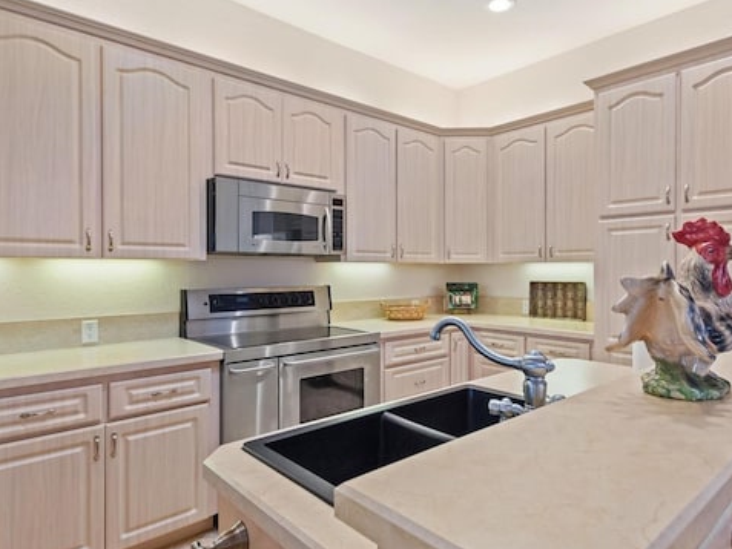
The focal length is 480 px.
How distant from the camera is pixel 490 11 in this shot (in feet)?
9.90

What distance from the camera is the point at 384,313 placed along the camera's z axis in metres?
3.72

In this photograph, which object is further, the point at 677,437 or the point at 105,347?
the point at 105,347

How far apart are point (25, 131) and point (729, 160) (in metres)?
3.21

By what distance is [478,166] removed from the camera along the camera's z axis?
3738 mm

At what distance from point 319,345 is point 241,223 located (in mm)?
798

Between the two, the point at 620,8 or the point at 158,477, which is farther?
the point at 620,8

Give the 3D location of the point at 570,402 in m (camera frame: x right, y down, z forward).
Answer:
(0.40, 0.25, 0.92)

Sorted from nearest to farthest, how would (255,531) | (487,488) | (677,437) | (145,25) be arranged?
(487,488)
(677,437)
(255,531)
(145,25)

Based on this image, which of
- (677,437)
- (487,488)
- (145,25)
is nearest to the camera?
(487,488)

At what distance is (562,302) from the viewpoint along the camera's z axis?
3.55 metres

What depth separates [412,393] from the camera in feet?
10.4

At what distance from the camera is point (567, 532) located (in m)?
0.46

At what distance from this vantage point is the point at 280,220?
282cm

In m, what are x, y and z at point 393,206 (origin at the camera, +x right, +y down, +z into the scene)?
(0.20, -0.49, 3.45)

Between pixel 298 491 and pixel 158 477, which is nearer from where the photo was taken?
pixel 298 491

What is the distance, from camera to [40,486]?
1.92m

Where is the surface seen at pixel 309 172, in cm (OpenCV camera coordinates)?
(-35, -64, 299)

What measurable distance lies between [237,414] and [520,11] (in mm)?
2935

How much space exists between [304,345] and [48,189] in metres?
1.37

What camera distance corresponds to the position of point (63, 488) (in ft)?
6.44

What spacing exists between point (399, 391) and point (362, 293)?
2.87 ft

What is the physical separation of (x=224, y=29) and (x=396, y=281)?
7.00 ft
